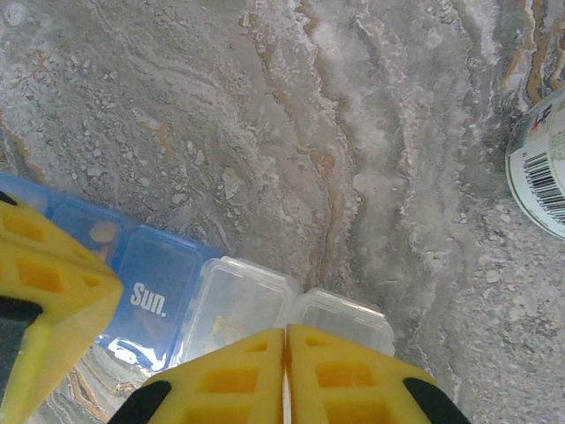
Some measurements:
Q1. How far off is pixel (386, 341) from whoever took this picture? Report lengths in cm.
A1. I'd estimate 10.2 centimeters.

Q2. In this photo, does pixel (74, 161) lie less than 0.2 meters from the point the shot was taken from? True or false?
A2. True.

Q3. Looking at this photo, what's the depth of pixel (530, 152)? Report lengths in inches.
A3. I'd say 3.6 inches.

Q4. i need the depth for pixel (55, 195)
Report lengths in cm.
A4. Approximately 11.8 centimeters.

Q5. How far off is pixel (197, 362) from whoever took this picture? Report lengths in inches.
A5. Around 2.8 inches.

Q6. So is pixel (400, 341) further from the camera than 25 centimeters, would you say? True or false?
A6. False.

